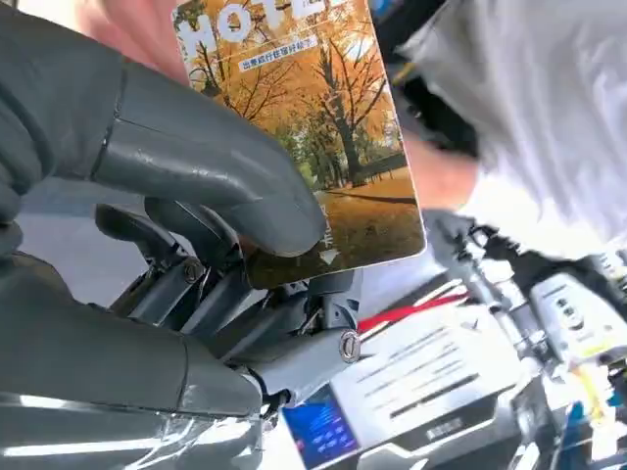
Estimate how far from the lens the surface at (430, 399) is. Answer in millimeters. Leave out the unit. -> 5758
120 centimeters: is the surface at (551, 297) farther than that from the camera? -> Yes
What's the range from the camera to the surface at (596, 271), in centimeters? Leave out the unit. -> 161.5
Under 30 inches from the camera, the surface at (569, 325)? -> No
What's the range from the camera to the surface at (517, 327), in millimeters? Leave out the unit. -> 1795
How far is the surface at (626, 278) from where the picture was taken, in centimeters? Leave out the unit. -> 156.4
